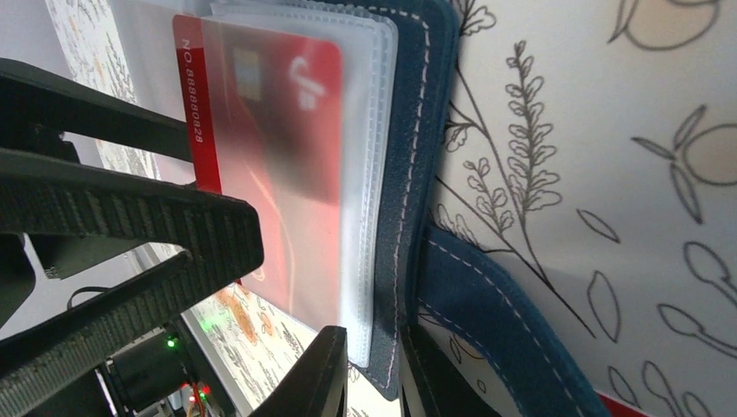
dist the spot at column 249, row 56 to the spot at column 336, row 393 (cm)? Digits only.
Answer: 7.5
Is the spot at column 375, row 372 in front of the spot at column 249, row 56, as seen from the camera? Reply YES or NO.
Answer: NO
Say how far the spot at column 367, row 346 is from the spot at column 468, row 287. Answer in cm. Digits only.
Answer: 4.3
